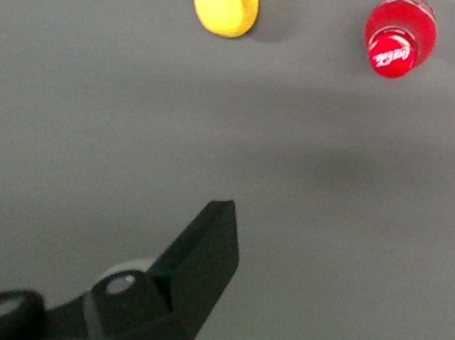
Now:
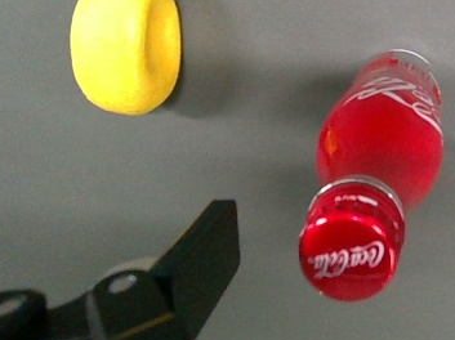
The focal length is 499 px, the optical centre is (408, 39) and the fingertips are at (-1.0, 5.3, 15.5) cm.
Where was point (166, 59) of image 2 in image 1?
out of view
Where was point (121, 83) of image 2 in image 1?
[228, 12]
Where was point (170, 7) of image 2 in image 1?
out of view
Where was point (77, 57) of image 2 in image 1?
out of view
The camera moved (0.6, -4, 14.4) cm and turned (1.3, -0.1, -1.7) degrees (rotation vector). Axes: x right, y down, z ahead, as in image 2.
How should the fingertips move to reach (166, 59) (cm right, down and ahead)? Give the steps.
In image 1: out of view, so can't triangulate
Depth ≈ 28.2 cm
Right of the camera = (x − centre x) × depth ÷ focal length = (166 − 408) × 28.2 ÷ 499 = -13.7 cm
Down from the camera = (y − centre y) × depth ÷ focal length = (59 − 39) × 28.2 ÷ 499 = 1.1 cm
From the fingertips = (right, down, depth) − fingertips = (-13.7, 1.1, 28.2) − (-1.0, 5.3, 15.5) = (-12.7, -4.2, 12.7) cm
Between the fingers? no
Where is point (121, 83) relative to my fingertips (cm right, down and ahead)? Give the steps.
In image 1: (228, 12)
Lens distortion: small
Corrected for the turn = (228, 12) rotated by (-1.3, 0.1, 1.7) degrees = (230, 18)
Disparity in x = 230 − 121 = 109 px
Pixels from centre = 230 − 408 = -178 px
Depth = (focal length × move right − pixels from centre × move ahead) ÷ disparity = (499 × 0.6 − (-178) × 14.4) ÷ 109 = (299.4 − (-2563.2)) ÷ 109 = 2862.6 ÷ 109 = 26.3 cm
Right of the camera = (x − centre x) × depth ÷ focal length = (121 − 408) × 26.3 ÷ 499 = -15.1 cm
Down from the camera = (y − centre y) × depth ÷ focal length = (83 − 39) × 26.3 ÷ 499 = 2.3 cm
From the fingertips = (right, down, depth) − fingertips = (-15.1, 2.3, 26.3) − (-1.0, 5.3, 15.5) = (-14.1, -3.0, 10.8) cm
Between the fingers? no
